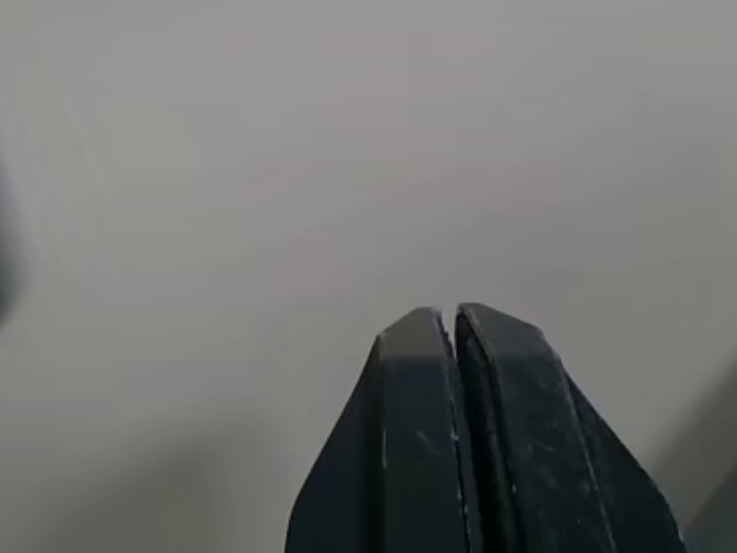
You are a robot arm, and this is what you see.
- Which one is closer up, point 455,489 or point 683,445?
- Point 455,489.
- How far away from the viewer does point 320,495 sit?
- 0.067 metres.
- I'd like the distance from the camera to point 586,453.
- 0.068 metres.
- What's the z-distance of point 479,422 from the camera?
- 0.072 metres.
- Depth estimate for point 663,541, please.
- 0.063 metres.
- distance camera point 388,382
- 0.074 metres.
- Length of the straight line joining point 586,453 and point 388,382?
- 0.019 metres.
